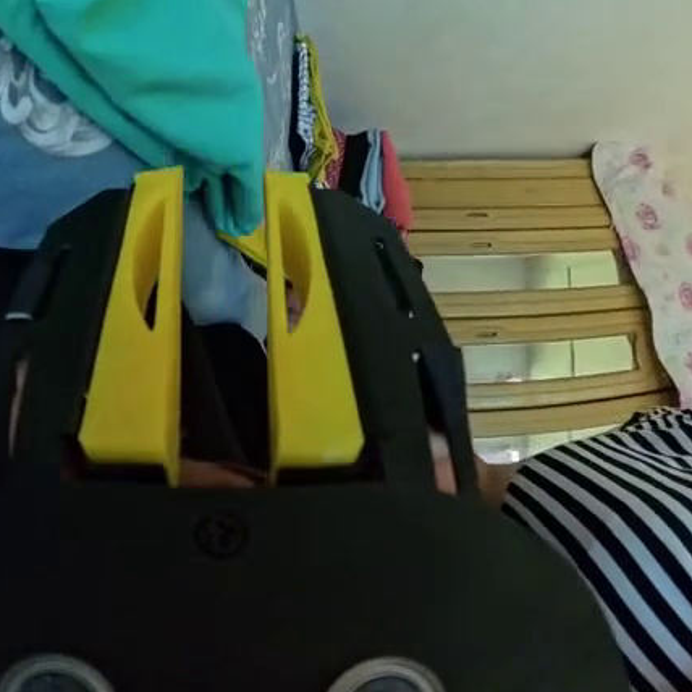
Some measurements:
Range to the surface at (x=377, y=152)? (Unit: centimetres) 186.5 cm
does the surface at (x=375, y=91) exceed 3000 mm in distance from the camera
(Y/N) N
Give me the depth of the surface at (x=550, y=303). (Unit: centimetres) 232.8 cm
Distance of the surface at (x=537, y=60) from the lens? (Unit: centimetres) 167.0 cm
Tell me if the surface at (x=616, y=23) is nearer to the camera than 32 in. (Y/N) N
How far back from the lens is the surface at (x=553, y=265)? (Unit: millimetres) 2388 mm
